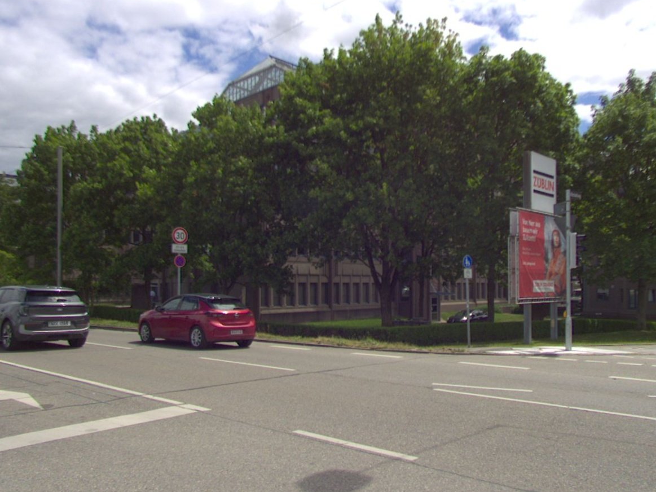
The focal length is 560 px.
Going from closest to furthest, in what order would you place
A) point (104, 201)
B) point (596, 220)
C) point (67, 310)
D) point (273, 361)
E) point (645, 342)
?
point (273, 361) → point (67, 310) → point (645, 342) → point (596, 220) → point (104, 201)

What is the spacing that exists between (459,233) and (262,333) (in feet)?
40.7

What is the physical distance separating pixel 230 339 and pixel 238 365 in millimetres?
2526

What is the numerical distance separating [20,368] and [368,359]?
6.94 metres

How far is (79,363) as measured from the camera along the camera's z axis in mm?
11640

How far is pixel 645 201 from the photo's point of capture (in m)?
25.2

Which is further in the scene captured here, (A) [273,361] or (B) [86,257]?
(B) [86,257]

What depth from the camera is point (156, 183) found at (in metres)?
30.0

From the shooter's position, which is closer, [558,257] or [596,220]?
[558,257]

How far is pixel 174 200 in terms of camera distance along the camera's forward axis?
2880cm

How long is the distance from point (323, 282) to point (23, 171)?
2184 centimetres

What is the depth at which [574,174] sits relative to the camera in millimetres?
24690

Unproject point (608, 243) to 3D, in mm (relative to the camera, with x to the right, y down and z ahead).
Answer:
(12078, -97, 23950)

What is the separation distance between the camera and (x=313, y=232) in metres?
26.0

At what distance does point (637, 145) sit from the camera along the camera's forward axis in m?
23.2

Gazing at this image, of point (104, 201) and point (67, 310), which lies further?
point (104, 201)

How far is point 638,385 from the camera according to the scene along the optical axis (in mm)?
8802

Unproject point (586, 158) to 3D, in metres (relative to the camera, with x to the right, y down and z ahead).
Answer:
(11.37, -3.73, 24.60)

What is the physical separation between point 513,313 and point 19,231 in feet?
144

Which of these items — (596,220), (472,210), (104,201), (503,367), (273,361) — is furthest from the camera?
(104,201)

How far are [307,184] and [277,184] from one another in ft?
4.88

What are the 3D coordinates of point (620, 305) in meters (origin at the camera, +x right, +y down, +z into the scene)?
(25.24, 4.99, 47.72)

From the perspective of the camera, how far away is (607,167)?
916 inches
